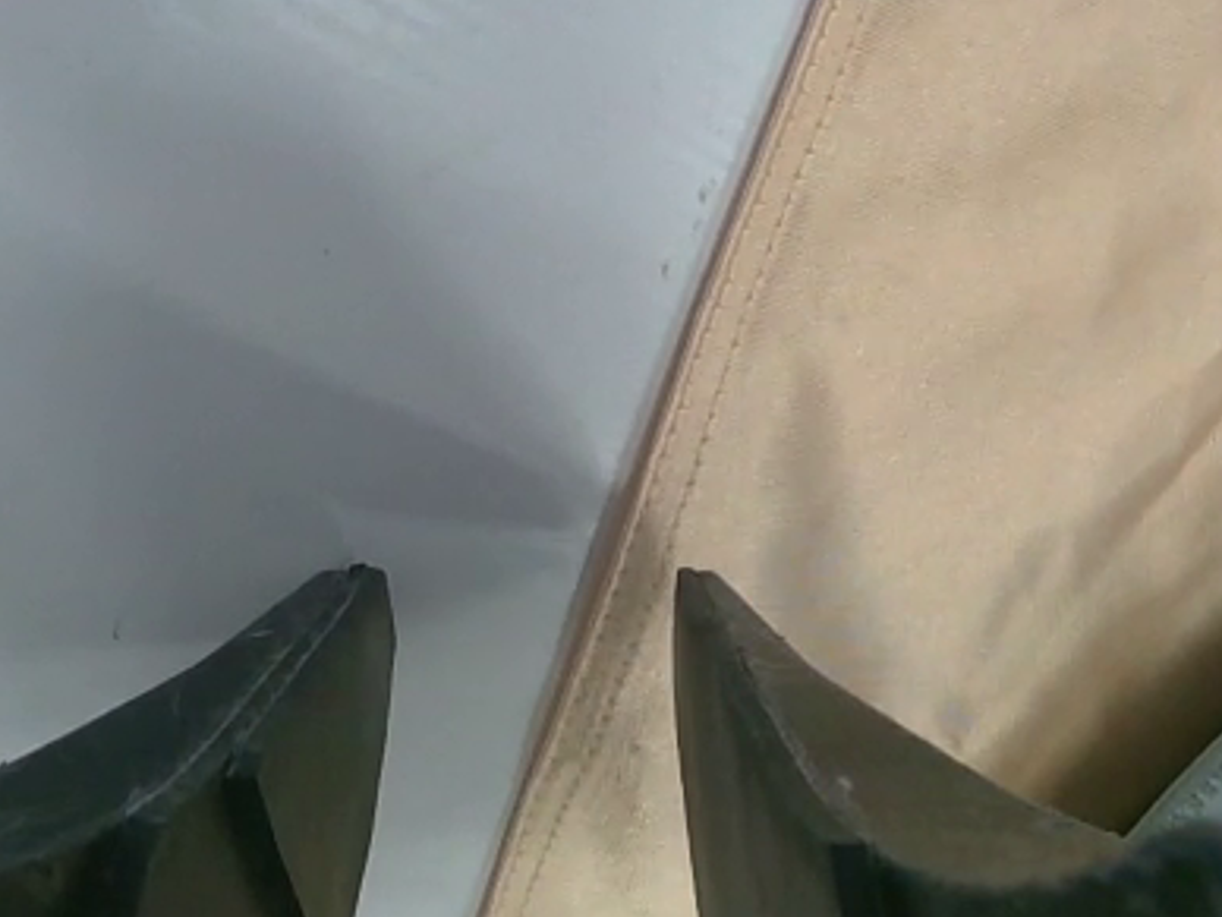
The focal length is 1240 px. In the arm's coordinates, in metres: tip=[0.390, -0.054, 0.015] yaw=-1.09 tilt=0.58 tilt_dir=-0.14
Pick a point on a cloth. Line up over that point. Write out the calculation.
Cloth: at (1122, 341)
Spot straight below the gripper: (508, 555)
Error right in the picture ≈ 0.094 m
Error up in the picture ≈ 0.018 m
Picture right, in the arm's axes = (cos(yaw), sin(yaw)) = (cos(-1.09), sin(-1.09)) = (0.462, -0.887)
Picture up, in the arm's axes = (-sin(yaw), cos(yaw)) = (0.887, 0.462)
Move = error right × picture right + error up × picture up = 0.094 × (0.462, -0.887) + 0.018 × (0.887, 0.462) = (0.059, -0.075) m
New position = tip + move = (0.390, -0.054) + (0.059, -0.075) = (0.449, -0.129) m
Distance to move = √(0.059² + (-0.075)²) = 0.095 m
Lined up before moving (within 0.02 m)? 0.095 ≥ 0.02, so no
